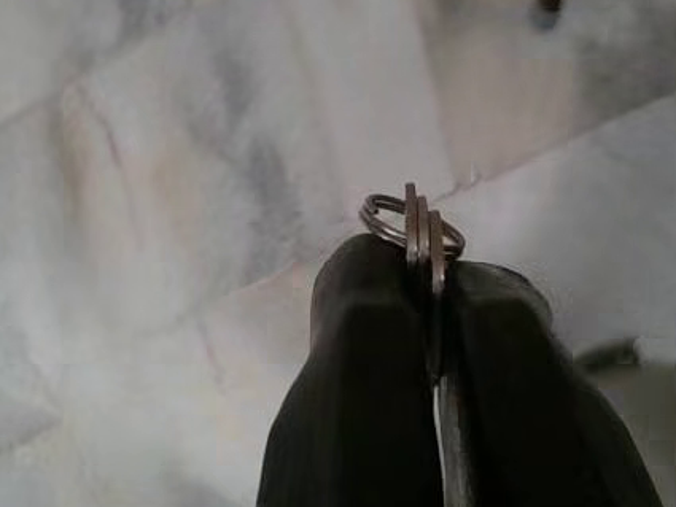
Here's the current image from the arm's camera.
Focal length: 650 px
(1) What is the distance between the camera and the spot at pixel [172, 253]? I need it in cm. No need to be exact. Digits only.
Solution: 68
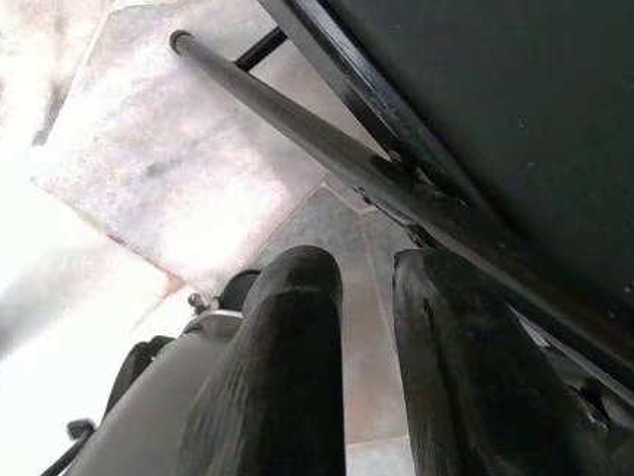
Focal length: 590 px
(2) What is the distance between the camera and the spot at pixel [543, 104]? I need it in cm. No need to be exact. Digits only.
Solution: 24
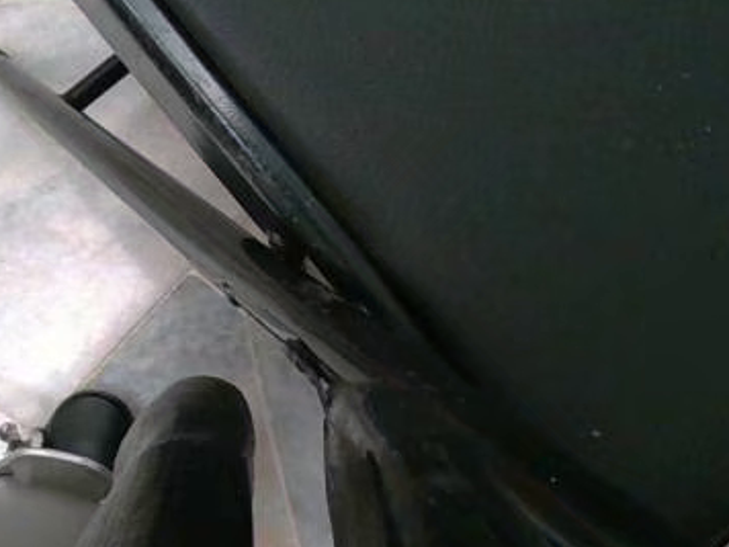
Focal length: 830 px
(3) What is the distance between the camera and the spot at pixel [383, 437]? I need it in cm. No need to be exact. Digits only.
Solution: 8
